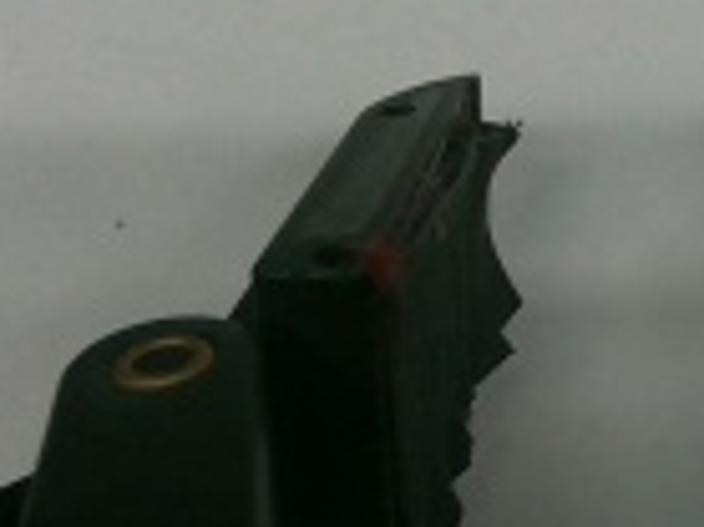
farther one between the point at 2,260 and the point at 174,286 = point at 2,260
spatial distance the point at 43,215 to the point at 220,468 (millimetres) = 67
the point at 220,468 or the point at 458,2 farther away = point at 458,2
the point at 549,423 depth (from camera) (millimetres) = 109
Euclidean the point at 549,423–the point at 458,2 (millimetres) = 53
